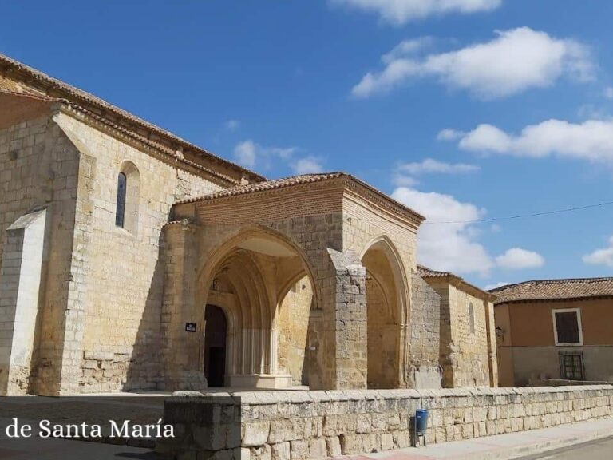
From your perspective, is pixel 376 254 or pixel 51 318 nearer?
pixel 51 318

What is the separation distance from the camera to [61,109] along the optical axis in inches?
529

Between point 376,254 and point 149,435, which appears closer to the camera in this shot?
point 149,435

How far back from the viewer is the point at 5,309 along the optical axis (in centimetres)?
1219

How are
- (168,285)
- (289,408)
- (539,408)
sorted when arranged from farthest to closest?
1. (168,285)
2. (539,408)
3. (289,408)

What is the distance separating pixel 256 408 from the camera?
6194 mm

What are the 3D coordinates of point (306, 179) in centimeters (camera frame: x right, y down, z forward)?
(-2, -123, 1477)

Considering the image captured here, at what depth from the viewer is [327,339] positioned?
516 inches

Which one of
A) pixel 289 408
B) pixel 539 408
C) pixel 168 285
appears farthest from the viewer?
pixel 168 285

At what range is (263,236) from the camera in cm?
1546

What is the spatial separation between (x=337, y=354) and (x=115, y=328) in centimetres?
526

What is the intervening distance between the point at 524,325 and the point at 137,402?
2775 centimetres

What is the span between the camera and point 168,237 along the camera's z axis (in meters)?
15.9

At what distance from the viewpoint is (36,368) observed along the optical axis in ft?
40.5

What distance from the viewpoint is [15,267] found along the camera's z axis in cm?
1232

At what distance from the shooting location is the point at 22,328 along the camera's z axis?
12185 millimetres

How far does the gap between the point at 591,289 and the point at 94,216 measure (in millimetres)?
28641

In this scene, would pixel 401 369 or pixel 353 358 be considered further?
pixel 401 369

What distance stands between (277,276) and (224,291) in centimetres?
183

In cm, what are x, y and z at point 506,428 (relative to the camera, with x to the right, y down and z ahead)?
(344, 343, 1073)

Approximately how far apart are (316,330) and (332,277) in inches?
47.5

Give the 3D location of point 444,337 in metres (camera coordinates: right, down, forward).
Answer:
(5.00, 3.92, 22.49)

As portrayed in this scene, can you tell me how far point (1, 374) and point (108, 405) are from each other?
3.17 meters
